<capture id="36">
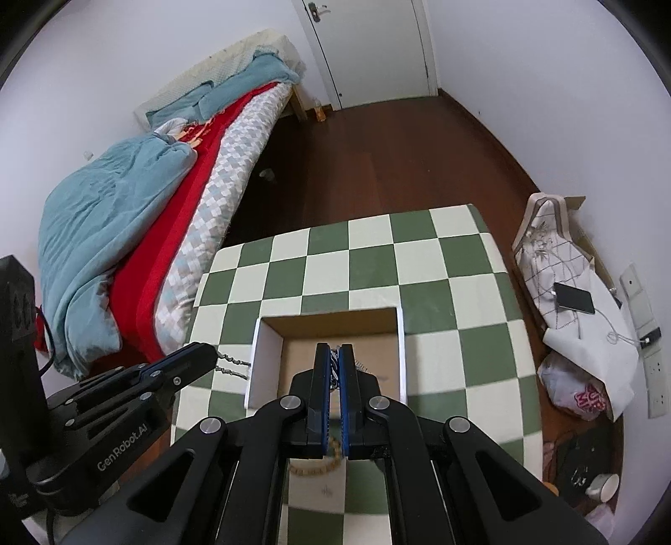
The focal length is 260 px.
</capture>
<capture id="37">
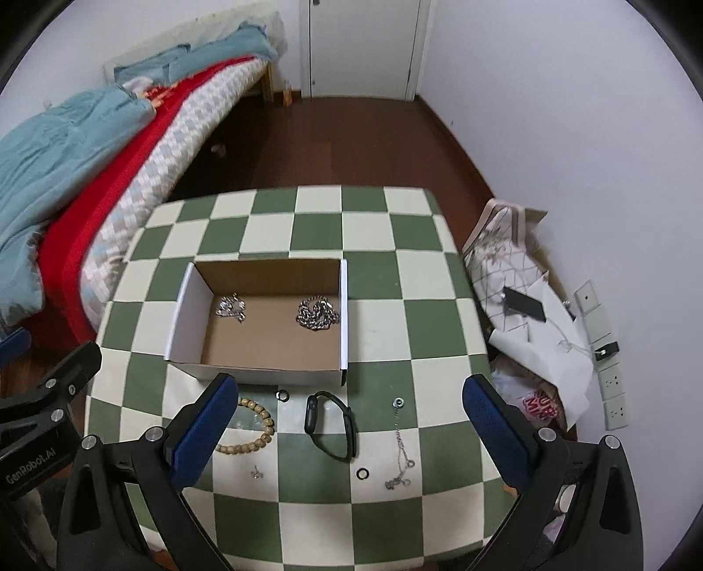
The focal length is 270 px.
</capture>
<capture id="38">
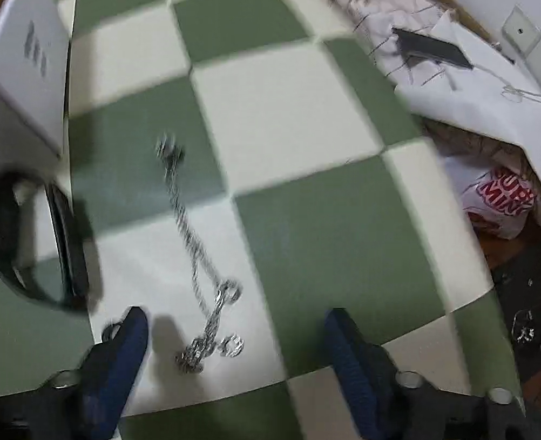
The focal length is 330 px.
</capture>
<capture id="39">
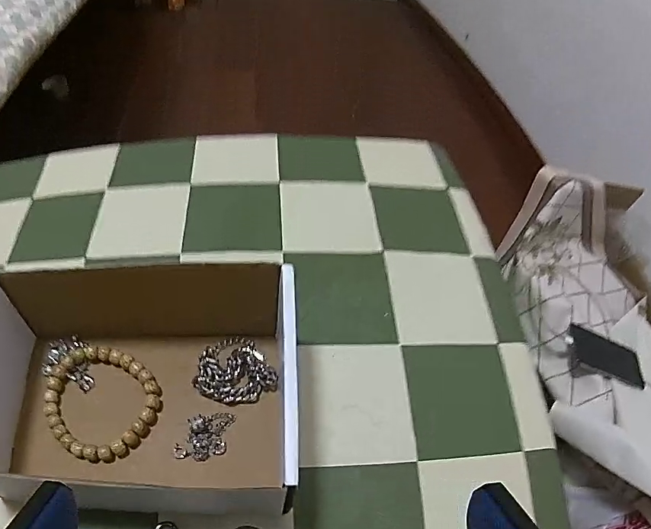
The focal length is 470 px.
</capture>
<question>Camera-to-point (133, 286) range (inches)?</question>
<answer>9.6</answer>
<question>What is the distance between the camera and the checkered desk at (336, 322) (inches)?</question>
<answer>12.1</answer>
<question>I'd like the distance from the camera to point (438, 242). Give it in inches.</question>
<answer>14.3</answer>
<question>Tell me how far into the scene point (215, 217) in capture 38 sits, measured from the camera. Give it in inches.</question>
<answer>5.4</answer>
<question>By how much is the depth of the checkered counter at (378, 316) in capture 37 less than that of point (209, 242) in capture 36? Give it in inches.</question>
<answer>10.2</answer>
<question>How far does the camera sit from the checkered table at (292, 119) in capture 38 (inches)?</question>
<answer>6.0</answer>
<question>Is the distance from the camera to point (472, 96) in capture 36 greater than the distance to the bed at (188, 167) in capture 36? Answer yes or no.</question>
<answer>yes</answer>
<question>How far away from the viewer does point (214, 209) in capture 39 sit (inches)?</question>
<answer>14.2</answer>
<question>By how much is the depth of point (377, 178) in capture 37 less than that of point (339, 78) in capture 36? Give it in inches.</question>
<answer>16.1</answer>
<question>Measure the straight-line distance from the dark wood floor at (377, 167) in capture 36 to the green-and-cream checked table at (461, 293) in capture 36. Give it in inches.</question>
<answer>42.9</answer>
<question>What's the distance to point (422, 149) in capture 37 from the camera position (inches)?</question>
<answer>52.4</answer>
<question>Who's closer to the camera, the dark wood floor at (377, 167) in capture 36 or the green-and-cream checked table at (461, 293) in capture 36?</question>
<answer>green-and-cream checked table</answer>
